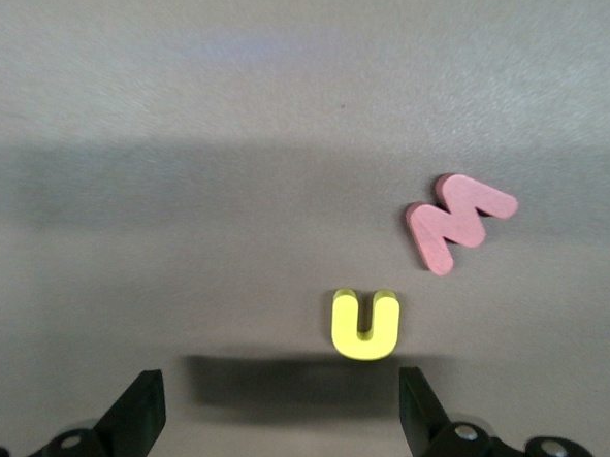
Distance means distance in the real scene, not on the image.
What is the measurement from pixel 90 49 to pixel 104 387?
13.0 centimetres

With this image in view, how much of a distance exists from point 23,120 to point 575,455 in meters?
0.196

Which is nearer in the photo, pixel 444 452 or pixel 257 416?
pixel 444 452

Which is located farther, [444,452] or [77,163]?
[77,163]

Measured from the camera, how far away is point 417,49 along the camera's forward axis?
0.130 m

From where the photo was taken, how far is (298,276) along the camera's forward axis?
0.147 meters

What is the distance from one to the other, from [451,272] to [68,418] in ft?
0.545

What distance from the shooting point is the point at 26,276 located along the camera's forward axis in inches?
6.12

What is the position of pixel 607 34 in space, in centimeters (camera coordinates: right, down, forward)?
(9.6, -6.1, 12.4)

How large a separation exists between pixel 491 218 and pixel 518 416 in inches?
3.13

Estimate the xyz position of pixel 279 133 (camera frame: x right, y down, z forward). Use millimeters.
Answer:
(-9, -33, 138)

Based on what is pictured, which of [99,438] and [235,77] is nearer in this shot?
[99,438]

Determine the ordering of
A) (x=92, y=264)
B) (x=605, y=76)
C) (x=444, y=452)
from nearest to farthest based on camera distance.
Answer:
(x=444, y=452), (x=605, y=76), (x=92, y=264)

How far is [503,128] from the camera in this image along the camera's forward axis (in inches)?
5.20

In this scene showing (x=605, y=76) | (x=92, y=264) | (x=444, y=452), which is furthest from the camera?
(x=92, y=264)

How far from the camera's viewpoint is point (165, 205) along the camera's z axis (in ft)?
0.479

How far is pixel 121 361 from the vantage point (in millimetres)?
160

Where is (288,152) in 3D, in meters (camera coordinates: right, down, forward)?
(-0.006, -0.027, 0.139)

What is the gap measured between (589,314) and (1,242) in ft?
0.729

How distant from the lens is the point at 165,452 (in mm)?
166

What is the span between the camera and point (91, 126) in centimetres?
14.2

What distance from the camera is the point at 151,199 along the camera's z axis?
0.146 meters
